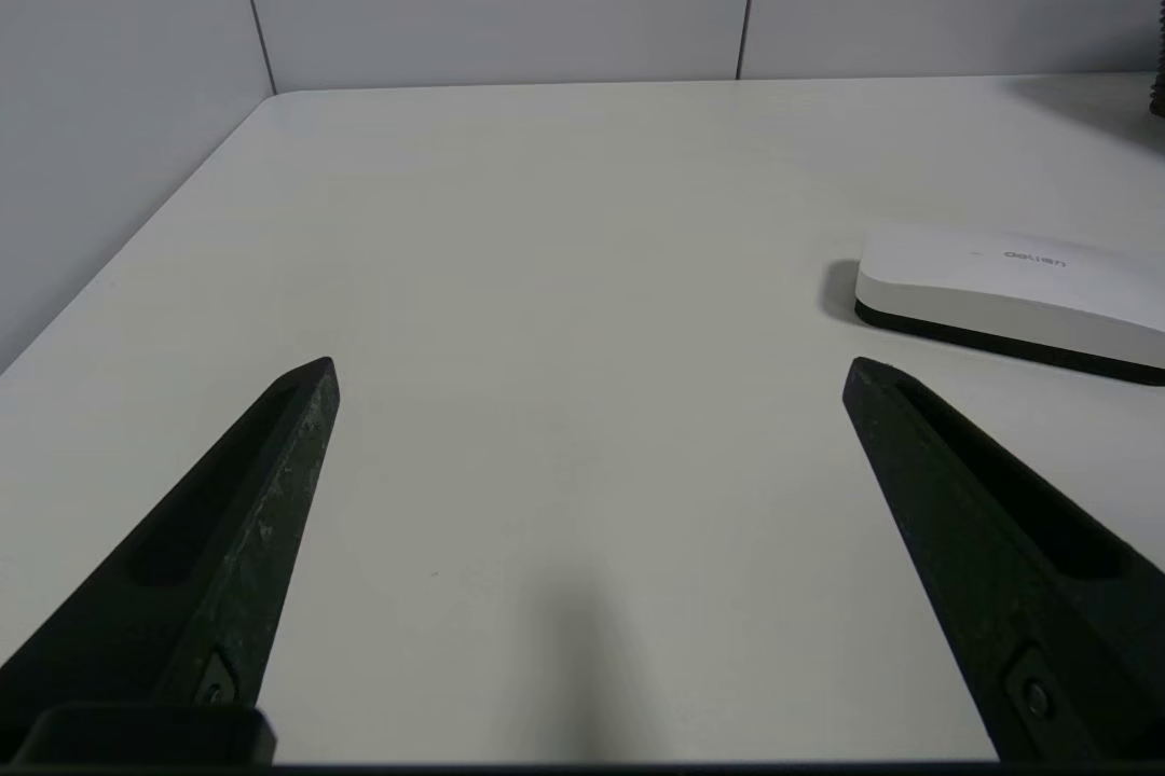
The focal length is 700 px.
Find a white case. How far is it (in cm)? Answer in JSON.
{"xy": [1019, 302], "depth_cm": 26.9}
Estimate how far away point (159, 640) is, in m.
0.066
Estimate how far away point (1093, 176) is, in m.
0.423
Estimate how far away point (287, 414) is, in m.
0.102
